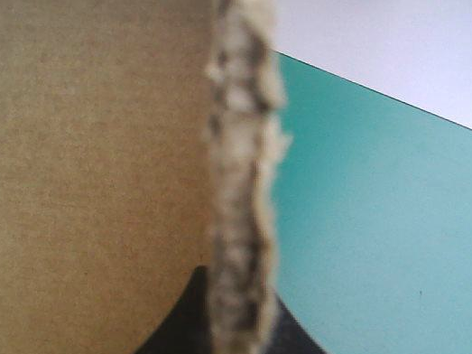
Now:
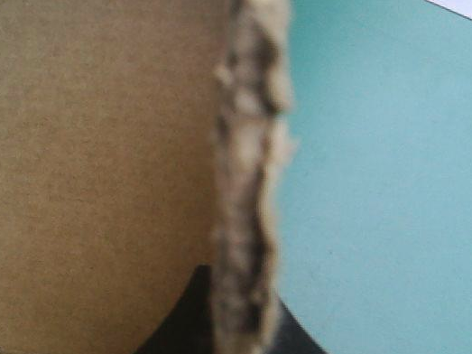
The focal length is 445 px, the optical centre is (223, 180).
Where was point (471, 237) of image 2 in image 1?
[349, 227]
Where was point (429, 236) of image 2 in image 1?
[320, 224]
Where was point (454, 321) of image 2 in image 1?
[329, 277]
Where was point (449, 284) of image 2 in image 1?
[329, 255]
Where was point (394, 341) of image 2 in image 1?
[287, 287]
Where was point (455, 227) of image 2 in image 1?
[339, 219]
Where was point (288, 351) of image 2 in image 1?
on the gripper
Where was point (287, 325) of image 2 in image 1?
on the gripper
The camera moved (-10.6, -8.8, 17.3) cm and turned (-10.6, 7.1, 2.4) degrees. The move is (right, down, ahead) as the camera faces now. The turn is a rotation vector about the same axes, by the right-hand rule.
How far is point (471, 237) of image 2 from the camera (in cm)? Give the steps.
Match in image 1: (349, 227)
Lens distortion: small
Without the rotation = (349, 227) rotated by (10.6, -7.1, -2.4) degrees = (291, 140)
Disparity in x = 291 − 471 = -180 px
Pixels from centre = 291 − 223 = 68 px
Depth = (focal length × move right − pixels from centre × move ahead) ÷ disparity = (445 × (-10.6) − 68 × 17.3) ÷ (-180) = (-4717 − 1176.4) ÷ (-180) = -5893.4 ÷ (-180) = 32.7 cm
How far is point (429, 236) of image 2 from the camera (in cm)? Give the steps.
Match in image 1: (320, 224)
Lens distortion: small
Without the rotation = (320, 224) rotated by (10.6, -7.1, -2.4) degrees = (263, 138)
Disparity in x = 263 − 429 = -166 px
Pixels from centre = 263 − 223 = 40 px
Depth = (focal length × move right − pixels from centre × move ahead) ÷ disparity = (445 × (-10.6) − 40 × 17.3) ÷ (-166) = (-4717 − 692) ÷ (-166) = -5409 ÷ (-166) = 32.6 cm
